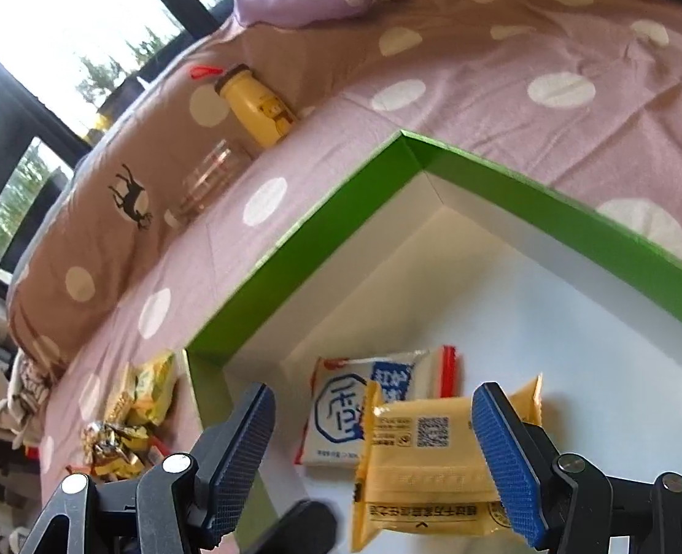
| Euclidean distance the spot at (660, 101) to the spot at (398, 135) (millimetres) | 239 |
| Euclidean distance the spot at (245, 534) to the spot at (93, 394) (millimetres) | 455 |
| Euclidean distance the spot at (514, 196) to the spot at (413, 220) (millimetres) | 100 |
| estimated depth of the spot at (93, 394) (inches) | 18 |
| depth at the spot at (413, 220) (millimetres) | 261 |
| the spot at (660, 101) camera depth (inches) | 8 |
